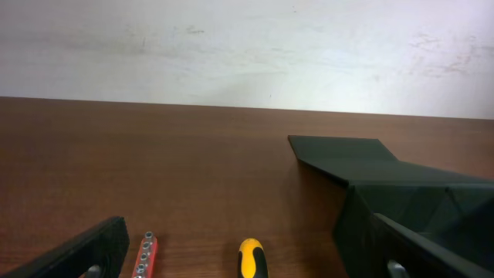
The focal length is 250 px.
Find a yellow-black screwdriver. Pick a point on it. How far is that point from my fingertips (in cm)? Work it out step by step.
Where the fingertips would meet: at (245, 228), depth: about 9.5 cm
Yellow-black screwdriver: at (252, 265), depth: about 23.4 cm
Forward = object depth - fingertip depth = 23.4 - 9.5 = 13.9 cm
Right of the fingertips: about 0.5 cm
Down from the fingertips: about 8.4 cm
Straight-line distance = sqrt(forward^2 + right^2 + down^2) = sqrt(13.9^2 + 0.5^2 + 8.4^2) = 16.2 cm
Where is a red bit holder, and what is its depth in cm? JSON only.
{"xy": [148, 249], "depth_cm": 25.4}
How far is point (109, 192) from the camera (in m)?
0.339
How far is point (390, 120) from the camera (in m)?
0.661
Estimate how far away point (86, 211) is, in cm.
30.7
